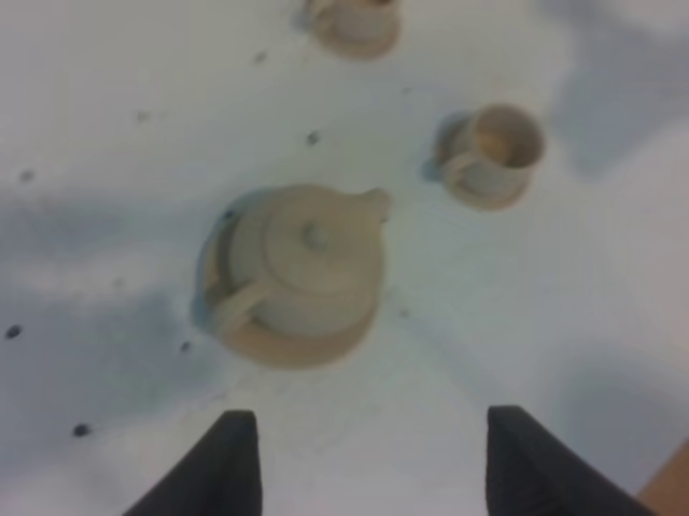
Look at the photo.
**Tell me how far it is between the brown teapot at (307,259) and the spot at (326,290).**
~2.1 cm

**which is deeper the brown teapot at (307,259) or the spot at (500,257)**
The spot at (500,257)

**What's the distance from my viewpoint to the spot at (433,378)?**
~41.7 cm

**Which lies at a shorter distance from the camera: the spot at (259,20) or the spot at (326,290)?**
The spot at (326,290)

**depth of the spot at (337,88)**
~45.5 cm

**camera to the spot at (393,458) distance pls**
~39.5 cm

